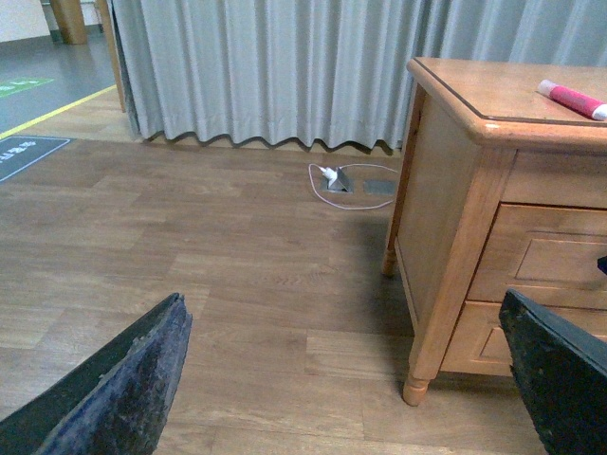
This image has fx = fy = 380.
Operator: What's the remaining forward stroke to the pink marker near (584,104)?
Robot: Estimated 32.4 cm.
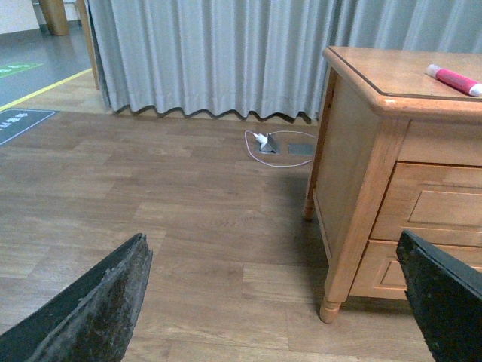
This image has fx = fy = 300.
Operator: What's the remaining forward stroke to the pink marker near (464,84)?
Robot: Estimated 32.8 cm.
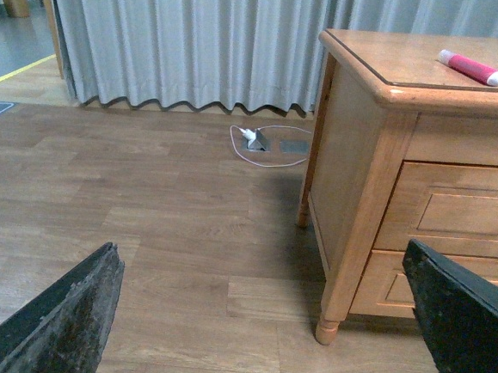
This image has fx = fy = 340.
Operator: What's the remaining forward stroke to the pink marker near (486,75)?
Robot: Estimated 31.6 cm.
